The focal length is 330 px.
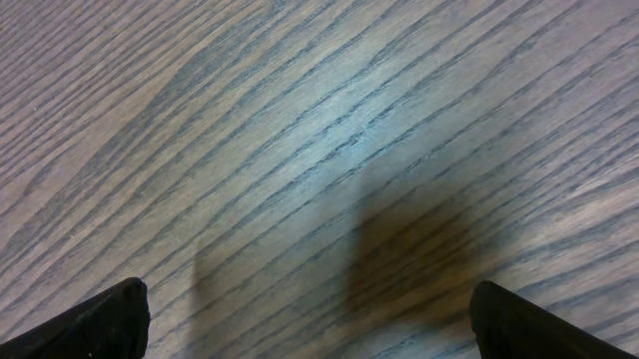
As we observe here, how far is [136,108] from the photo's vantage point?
0.447 ft

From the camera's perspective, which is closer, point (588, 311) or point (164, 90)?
point (588, 311)

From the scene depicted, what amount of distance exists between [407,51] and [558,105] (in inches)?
2.10

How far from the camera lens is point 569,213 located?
0.105m

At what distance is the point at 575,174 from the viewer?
10.5cm

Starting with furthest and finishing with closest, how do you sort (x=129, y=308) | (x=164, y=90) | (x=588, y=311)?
(x=164, y=90), (x=588, y=311), (x=129, y=308)

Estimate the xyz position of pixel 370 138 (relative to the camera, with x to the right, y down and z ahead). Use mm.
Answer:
(20, -15, 118)

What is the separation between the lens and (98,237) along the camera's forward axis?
136 millimetres

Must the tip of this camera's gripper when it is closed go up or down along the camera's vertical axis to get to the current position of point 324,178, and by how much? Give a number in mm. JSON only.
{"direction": "up", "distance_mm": 35}

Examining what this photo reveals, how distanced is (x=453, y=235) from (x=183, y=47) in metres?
0.129

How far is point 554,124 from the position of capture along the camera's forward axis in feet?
0.351

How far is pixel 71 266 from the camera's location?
13.8 cm

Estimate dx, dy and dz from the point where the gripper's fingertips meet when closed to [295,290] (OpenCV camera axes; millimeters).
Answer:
(-8, 7, 25)

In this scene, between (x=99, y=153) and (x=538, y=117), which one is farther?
(x=99, y=153)

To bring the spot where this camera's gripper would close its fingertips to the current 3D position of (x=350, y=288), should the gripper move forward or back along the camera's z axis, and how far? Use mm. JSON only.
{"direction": "forward", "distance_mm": 21}

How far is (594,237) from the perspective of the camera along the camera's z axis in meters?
0.103

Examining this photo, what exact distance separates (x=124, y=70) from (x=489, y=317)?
6.42 inches

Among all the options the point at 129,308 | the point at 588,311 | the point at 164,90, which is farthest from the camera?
the point at 164,90

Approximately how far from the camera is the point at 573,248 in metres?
0.104

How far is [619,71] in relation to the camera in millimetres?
104

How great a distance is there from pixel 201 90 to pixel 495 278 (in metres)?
0.130

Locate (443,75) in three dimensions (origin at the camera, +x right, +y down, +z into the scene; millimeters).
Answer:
(45, -36, 114)

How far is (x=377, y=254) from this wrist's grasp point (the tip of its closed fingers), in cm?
3.1

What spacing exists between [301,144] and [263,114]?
1.9 centimetres

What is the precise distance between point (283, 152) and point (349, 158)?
2.6 cm

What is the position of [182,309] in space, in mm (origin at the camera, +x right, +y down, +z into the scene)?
(-53, 52, 127)

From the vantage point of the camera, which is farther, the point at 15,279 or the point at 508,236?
the point at 15,279
